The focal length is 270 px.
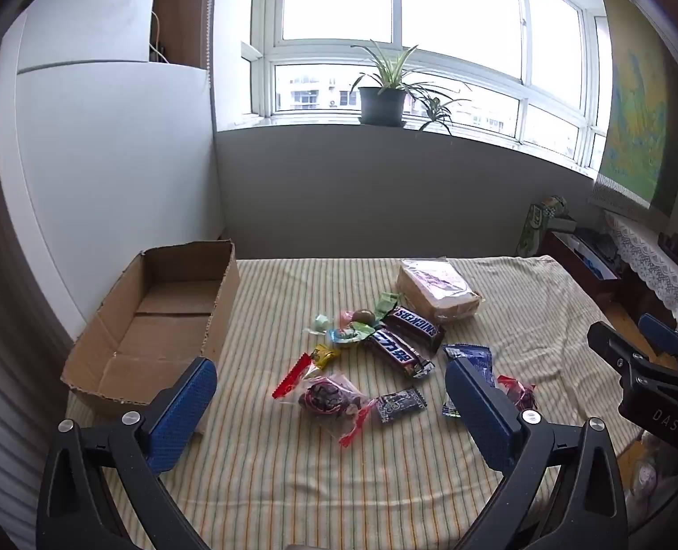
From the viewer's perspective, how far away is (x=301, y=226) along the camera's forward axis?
858 millimetres

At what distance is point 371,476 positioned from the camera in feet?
0.59

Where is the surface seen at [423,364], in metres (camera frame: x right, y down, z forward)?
(0.091, 0.095, 0.273)

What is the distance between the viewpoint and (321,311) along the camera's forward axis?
0.35 metres

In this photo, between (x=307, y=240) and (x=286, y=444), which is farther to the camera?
(x=307, y=240)

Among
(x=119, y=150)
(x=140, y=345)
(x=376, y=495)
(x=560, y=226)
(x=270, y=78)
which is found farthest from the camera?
(x=270, y=78)

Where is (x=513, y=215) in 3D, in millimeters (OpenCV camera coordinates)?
(654, -226, 858)

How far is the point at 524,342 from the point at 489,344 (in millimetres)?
61

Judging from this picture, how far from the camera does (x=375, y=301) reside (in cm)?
36.7

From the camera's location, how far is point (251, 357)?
11.15 inches

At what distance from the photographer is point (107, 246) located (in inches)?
11.80

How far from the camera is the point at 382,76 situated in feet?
2.14

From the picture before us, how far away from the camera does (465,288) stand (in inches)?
13.06

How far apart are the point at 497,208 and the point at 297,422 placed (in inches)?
37.23

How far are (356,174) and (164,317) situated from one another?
0.65 meters

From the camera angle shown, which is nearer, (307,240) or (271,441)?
(271,441)

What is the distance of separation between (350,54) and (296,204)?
99.3 centimetres

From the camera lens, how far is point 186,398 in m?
0.07

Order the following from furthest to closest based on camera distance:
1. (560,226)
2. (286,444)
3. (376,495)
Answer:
(560,226) > (286,444) > (376,495)

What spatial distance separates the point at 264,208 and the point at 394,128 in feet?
1.51

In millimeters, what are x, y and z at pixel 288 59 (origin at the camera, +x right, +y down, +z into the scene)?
(-253, -1131, 1084)

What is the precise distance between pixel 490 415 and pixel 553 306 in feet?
1.42

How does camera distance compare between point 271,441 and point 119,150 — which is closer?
point 271,441
